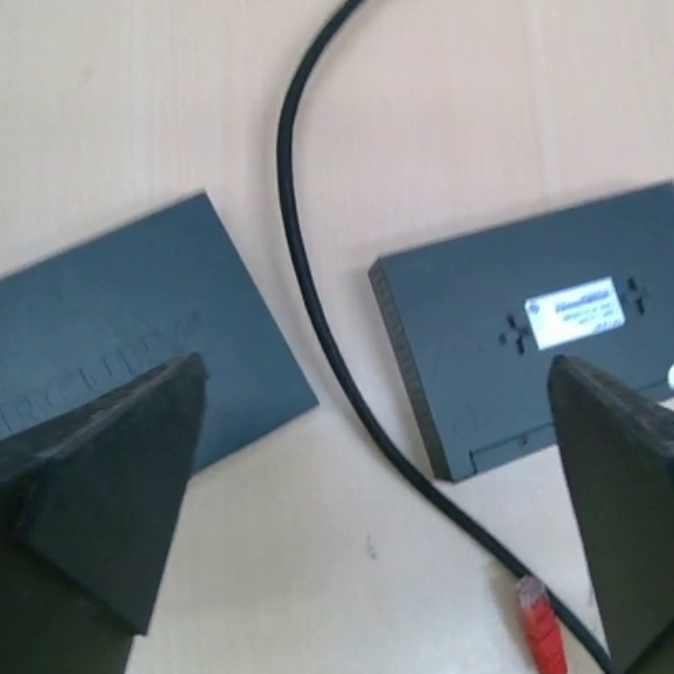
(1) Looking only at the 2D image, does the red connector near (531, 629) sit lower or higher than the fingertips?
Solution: Lower.
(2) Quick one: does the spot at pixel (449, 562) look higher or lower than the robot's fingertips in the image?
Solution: Lower.
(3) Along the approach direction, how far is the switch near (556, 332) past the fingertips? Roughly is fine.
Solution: 0.09 meters.
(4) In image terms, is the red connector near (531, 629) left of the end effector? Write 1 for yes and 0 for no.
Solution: 0
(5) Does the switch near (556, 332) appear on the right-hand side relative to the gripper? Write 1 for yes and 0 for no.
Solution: 1
